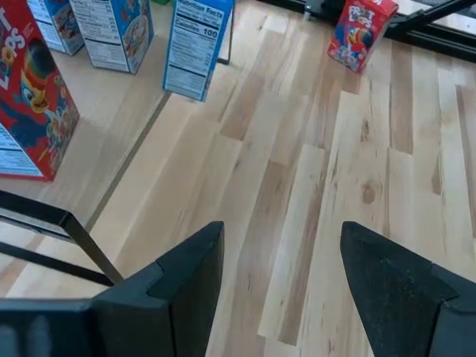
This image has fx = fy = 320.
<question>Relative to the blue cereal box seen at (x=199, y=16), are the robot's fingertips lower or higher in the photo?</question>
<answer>Lower</answer>
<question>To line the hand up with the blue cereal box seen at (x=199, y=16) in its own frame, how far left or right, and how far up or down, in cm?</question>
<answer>Left 5.5 centimeters / up 9.1 centimeters</answer>
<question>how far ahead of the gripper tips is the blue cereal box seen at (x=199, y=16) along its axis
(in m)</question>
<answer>About 0.177 meters</answer>
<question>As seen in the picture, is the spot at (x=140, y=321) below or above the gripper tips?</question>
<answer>Below</answer>
